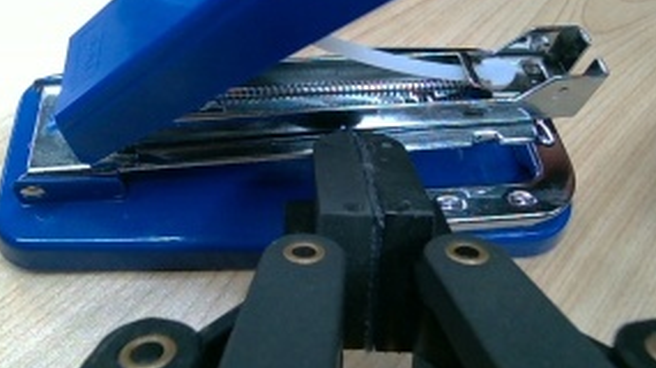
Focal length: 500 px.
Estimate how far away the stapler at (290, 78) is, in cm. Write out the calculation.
Physical size ≈ 13.0 cm
Opposite edges: (33, 83), (606, 74)
Size in the image = √((606 − 33)² + (83 − 74)²) = 573 px
Depth = focal length × physical size ÷ size in the image = 500 × 13.0 ÷ 573 = 11.3 cm
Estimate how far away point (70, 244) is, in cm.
10.2
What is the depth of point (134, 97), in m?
0.083
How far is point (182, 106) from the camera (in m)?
0.086
